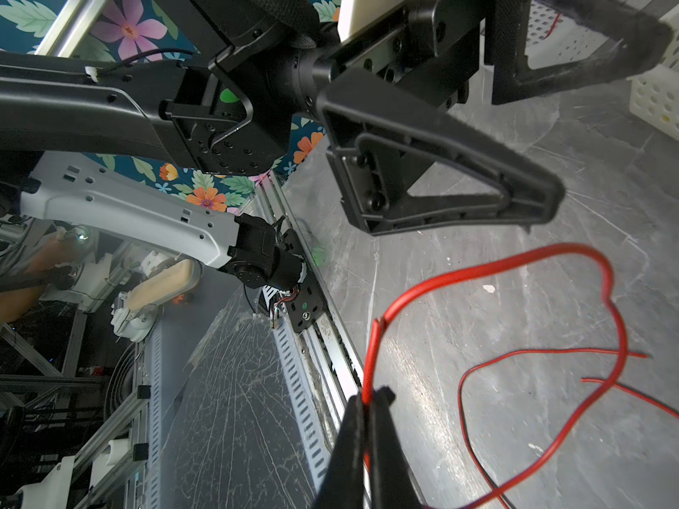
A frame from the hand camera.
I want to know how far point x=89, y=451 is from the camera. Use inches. 28.3 inches
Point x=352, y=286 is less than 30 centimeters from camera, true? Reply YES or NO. NO
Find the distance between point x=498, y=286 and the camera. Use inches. 12.6 inches
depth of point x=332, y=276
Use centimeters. 48.7 centimeters
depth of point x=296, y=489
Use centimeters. 39.0 centimeters
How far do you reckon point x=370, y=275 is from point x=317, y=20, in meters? 0.329 meters
